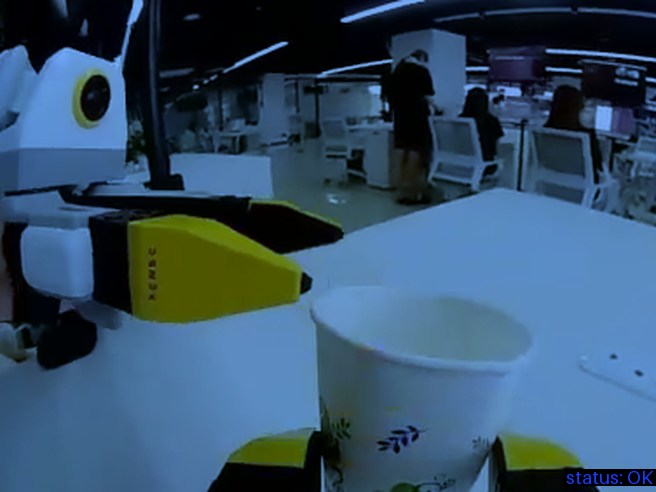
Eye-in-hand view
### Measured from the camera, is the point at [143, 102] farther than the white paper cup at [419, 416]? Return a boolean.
True

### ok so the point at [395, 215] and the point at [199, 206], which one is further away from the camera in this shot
The point at [395, 215]

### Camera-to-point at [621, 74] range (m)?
Approximately 2.04 m

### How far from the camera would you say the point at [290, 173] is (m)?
Approximately 5.00 m

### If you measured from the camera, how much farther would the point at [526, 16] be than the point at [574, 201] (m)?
Approximately 2.07 m

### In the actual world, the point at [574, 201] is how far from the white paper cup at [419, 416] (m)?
Approximately 2.33 m

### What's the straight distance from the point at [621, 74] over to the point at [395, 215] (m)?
Approximately 2.40 m

